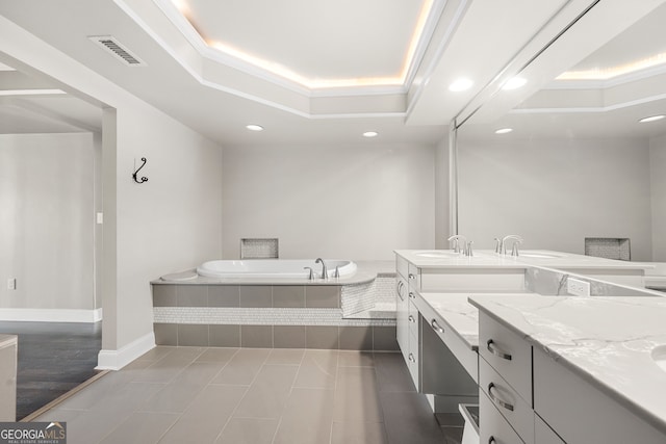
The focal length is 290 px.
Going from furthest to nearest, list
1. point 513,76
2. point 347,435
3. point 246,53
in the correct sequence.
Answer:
point 246,53 → point 513,76 → point 347,435

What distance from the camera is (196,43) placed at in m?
2.11

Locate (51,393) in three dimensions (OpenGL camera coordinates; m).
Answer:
(-1.86, -1.14, -1.93)

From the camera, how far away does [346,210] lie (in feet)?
13.2

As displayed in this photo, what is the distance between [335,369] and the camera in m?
2.26

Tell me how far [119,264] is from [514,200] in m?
2.91

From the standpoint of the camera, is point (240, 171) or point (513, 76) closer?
point (513, 76)

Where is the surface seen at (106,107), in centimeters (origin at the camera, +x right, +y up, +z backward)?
(-174, 88, -224)

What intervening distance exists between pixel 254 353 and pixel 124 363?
100 centimetres

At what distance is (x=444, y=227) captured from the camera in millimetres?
3441

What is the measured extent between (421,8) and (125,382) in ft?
10.7

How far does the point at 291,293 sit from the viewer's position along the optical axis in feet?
8.64

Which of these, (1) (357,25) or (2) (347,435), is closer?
(2) (347,435)

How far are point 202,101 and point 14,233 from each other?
291cm

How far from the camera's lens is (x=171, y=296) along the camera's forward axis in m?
2.69

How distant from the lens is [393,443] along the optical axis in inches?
59.7

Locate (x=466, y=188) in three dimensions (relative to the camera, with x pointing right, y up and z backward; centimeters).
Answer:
(120, 30, -263)

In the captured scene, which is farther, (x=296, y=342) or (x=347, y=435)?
(x=296, y=342)

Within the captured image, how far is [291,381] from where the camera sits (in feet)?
6.87

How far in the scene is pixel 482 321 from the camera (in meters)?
0.89

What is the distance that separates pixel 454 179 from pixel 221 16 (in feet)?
7.99

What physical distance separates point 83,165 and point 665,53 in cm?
465

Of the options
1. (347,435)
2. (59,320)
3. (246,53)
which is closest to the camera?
(347,435)
